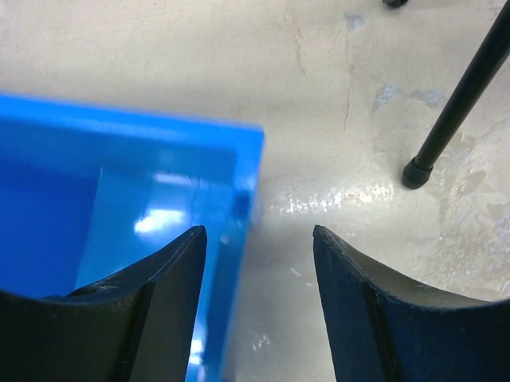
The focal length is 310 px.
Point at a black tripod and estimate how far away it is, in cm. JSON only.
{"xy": [492, 52], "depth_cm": 14.3}
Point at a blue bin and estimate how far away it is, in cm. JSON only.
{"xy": [100, 182], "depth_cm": 25.1}
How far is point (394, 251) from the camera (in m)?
0.242
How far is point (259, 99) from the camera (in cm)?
26.0
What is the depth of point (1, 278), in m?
0.252
